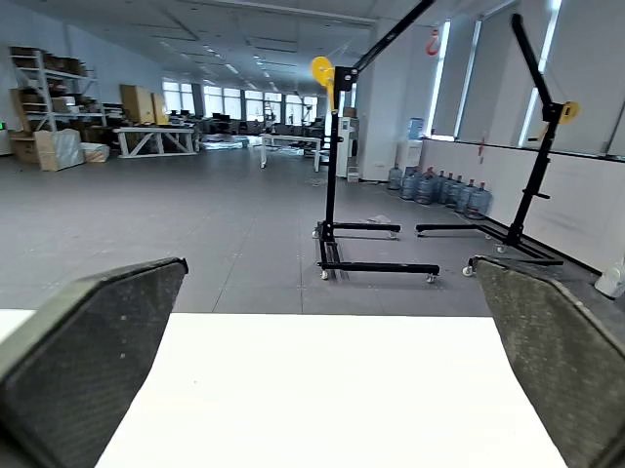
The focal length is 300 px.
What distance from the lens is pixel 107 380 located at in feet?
0.205

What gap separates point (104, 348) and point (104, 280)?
0.57 inches

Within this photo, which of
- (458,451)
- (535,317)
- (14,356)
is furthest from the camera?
(458,451)

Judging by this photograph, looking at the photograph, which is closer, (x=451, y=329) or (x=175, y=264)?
(x=175, y=264)

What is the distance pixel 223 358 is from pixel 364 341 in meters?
0.187

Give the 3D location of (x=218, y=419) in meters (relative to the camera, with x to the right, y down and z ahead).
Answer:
(-0.105, 0.169, 0.293)

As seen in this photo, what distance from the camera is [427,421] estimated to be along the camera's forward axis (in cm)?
30.9

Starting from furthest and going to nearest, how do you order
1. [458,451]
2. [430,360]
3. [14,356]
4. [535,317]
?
[430,360] → [458,451] → [535,317] → [14,356]

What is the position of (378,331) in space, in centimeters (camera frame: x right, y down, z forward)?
(7.9, 12.2, 43.4)

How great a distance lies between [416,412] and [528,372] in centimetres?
28.8

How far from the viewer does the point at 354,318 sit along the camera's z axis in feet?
1.505

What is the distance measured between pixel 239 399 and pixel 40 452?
301 millimetres

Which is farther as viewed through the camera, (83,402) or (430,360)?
(430,360)

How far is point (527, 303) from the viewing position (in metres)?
0.073

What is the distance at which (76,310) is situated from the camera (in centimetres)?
5.7

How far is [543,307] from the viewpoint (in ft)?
0.225

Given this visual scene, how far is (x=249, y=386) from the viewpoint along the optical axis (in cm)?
33.1

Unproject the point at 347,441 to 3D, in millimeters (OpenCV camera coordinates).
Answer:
(21, 184, 284)

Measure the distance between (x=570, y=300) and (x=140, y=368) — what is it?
9.9 cm

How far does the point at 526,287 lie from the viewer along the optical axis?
0.074m

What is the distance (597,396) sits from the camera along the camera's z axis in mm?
55

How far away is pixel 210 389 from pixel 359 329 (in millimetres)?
213
